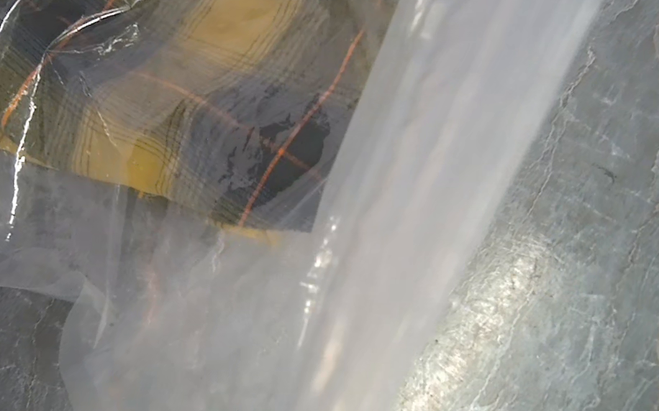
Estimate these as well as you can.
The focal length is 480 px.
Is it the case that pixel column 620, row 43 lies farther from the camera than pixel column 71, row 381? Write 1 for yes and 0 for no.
1
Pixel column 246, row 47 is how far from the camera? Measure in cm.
22.3
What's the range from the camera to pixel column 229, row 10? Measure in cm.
22.5
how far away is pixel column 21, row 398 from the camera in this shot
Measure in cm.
23.0
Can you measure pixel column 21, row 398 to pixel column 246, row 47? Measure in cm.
20.6
